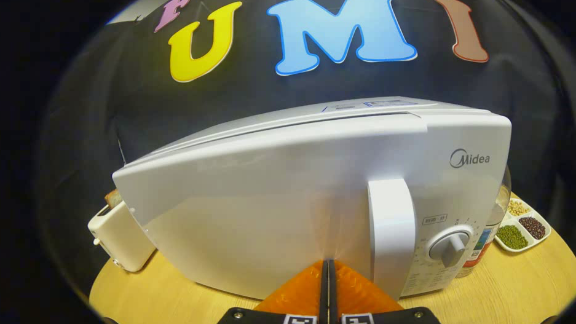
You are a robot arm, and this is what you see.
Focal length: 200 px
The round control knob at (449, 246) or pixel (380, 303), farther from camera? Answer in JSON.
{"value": "round control knob at (449, 246)"}
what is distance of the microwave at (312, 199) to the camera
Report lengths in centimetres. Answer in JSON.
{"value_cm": 11.2}
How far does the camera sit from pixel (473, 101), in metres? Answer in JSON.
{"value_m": 0.326}
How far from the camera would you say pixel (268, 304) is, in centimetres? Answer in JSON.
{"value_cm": 7.6}
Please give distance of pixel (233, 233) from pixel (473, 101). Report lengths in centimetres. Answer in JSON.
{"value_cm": 58.7}
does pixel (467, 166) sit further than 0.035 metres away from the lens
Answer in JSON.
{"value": true}
